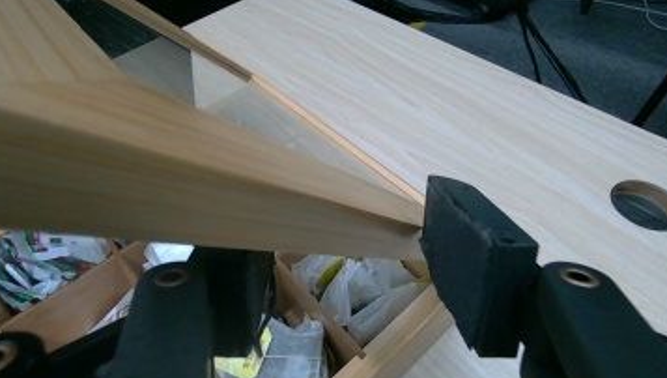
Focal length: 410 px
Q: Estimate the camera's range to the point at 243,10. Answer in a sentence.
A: The camera is separated from the point at 243,10 by 56.9cm.
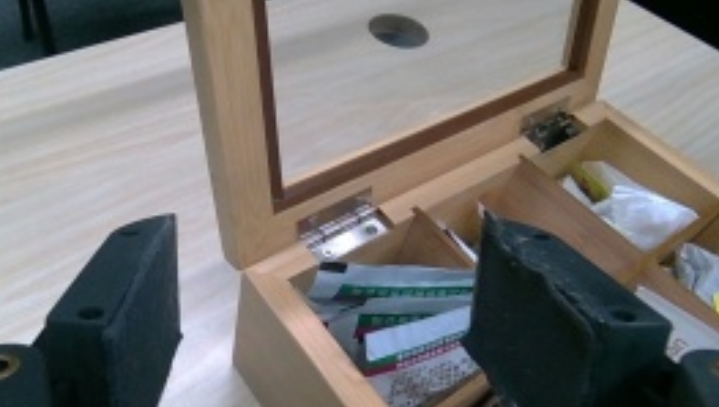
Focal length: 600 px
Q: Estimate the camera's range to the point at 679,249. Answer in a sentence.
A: The camera is separated from the point at 679,249 by 29.2cm.
